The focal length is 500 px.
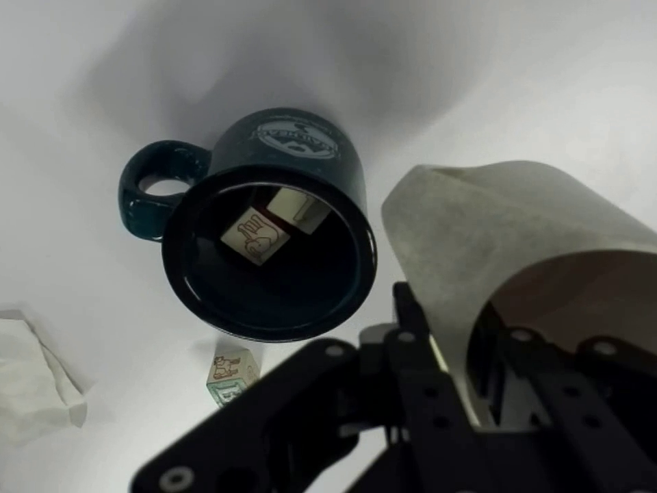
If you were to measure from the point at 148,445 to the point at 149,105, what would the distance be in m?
0.345

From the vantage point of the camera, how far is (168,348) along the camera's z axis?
1.356 ft

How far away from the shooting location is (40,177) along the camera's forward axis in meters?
0.325

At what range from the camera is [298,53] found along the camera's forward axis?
27.7cm

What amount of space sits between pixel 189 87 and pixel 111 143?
6.3 cm

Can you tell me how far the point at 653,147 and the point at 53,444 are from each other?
56.4cm

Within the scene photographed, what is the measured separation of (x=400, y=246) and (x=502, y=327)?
0.187 ft

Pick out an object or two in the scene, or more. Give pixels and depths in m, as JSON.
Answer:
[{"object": "pale badge", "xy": [298, 140], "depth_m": 0.254}]

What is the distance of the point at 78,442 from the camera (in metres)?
0.492

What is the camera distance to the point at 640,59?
27.3 cm

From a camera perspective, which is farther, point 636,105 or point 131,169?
point 636,105

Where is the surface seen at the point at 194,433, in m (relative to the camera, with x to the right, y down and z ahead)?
(-0.025, 0.035, 0.095)

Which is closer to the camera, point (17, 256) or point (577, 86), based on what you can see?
point (577, 86)

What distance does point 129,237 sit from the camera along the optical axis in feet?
1.150

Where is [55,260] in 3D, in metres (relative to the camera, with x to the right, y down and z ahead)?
(-0.192, 0.010, 0.364)

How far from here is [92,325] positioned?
0.400 meters

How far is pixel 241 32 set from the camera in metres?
0.272

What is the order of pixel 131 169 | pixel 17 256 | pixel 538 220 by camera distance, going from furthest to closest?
pixel 17 256 → pixel 131 169 → pixel 538 220
